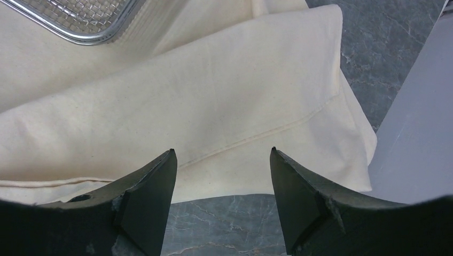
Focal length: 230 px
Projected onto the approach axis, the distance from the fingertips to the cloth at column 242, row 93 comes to 0.10 meters.
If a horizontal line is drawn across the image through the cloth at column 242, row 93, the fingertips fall below it.
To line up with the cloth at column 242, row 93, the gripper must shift right.
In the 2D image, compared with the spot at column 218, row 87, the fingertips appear lower.
